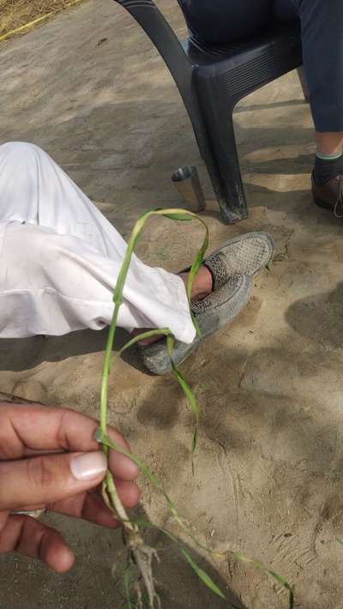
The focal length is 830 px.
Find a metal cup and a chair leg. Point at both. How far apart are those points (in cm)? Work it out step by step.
Metal cup: at (189, 188), depth ≈ 191.3 cm
Chair leg: at (224, 163), depth ≈ 179.7 cm
Gap across the image ≈ 8.1 cm
Depth gap = 191.3 − 179.7 = 11.6 cm
Distance = √(gap across the image² + depth gap²) = √(8.1² + 11.6²) = 14.1 cm
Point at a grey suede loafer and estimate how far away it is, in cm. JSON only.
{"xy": [206, 321], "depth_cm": 155.1}
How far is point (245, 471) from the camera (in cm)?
134.0
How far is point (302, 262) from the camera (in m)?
1.668
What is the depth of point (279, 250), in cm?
172.8
